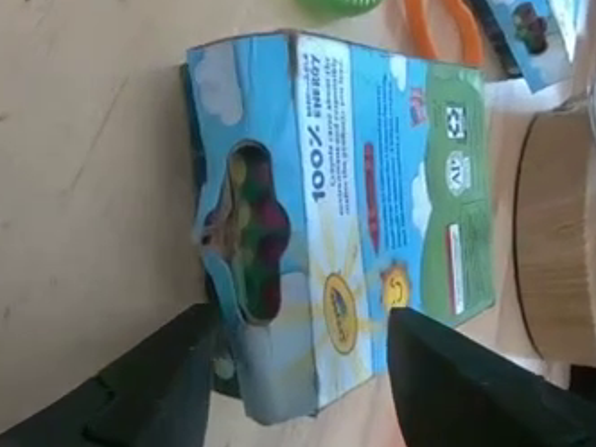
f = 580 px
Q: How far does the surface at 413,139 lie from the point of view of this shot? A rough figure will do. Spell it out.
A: fourteen centimetres
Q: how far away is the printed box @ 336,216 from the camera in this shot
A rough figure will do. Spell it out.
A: eleven centimetres
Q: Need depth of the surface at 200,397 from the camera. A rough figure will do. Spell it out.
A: nine centimetres
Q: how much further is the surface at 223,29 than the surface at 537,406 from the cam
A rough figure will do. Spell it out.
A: six centimetres
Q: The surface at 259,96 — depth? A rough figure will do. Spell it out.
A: ten centimetres
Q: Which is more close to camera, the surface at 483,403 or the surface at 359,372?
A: the surface at 483,403
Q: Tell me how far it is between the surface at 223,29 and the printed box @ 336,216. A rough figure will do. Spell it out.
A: five centimetres
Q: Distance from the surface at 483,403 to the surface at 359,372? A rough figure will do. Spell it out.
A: five centimetres
